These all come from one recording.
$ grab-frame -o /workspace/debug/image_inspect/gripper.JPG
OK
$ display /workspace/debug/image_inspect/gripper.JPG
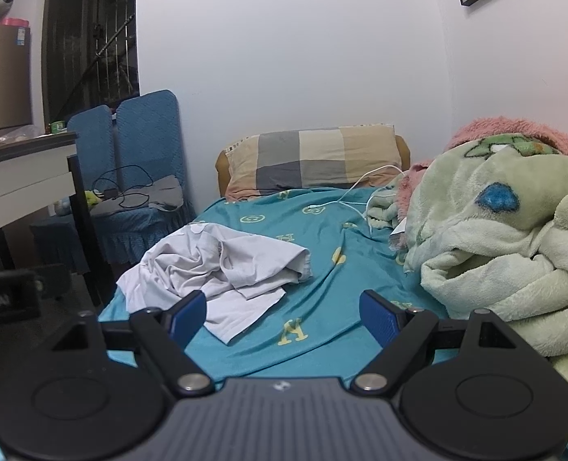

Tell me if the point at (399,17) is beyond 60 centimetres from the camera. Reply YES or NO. YES
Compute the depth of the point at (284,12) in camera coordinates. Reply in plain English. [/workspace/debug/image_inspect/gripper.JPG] The camera is 115.9 centimetres from the point at (284,12).
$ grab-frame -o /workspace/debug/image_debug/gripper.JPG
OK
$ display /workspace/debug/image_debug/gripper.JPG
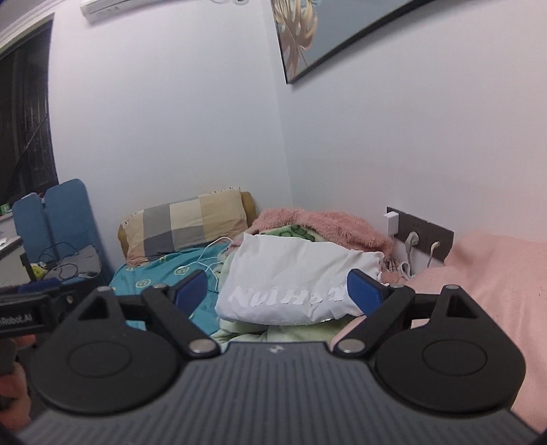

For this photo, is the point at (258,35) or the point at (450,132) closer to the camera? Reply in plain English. Looks like the point at (450,132).
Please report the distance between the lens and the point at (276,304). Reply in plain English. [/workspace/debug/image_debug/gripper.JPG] Depth: 37.2 centimetres.
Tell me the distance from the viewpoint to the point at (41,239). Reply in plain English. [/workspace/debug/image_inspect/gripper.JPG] The point at (41,239) sits about 111.1 centimetres away.
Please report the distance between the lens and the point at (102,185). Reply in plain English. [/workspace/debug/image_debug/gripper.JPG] Maybe 130.6 centimetres.
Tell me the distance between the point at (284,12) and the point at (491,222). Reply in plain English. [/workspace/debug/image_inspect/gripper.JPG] I get 135.8 centimetres.
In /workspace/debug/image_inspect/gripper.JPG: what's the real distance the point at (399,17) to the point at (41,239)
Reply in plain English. Roughly 201.0 centimetres in a straight line.
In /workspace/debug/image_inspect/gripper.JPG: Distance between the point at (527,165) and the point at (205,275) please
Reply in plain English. Roughly 49.8 centimetres in a straight line.
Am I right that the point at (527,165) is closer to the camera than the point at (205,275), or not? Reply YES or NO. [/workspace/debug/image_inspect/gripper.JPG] YES
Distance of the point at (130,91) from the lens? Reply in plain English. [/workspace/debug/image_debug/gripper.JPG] The point at (130,91) sits about 123.6 centimetres away.
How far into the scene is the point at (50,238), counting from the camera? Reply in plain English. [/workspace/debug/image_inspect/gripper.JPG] Its depth is about 109.5 centimetres.
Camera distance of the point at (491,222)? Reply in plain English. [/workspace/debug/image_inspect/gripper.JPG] That's 29.1 centimetres.
